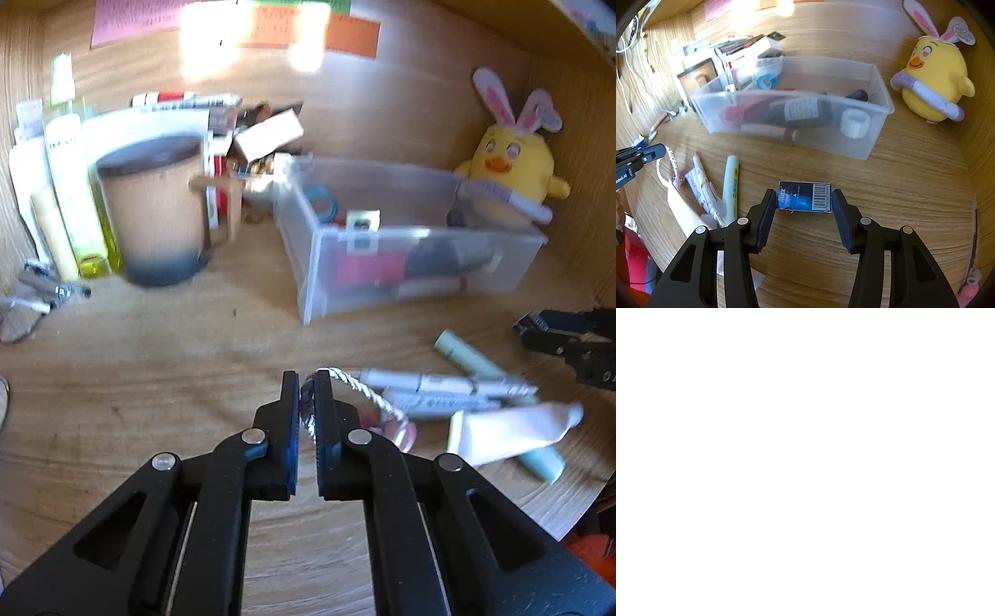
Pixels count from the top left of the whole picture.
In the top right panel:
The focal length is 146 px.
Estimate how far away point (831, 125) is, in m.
0.137
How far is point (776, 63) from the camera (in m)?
0.244
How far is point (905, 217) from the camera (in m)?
0.112
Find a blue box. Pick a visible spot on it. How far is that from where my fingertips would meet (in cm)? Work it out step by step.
Where the fingertips would meet: pixel (803, 197), depth ~ 12.9 cm
Blue box: pixel (805, 197), depth ~ 11.1 cm
Forward = object depth - fingertip depth = 11.1 - 12.9 = -1.8 cm
Right of the fingertips ~ 0.1 cm
Down from the fingertips ~ -0.5 cm
Distance = sqrt(forward**2 + right**2 + down**2) = sqrt((-1.8)**2 + 0.1**2 + (-0.5)**2) = 1.9 cm
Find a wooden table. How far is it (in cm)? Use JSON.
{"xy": [912, 180], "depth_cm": 13.7}
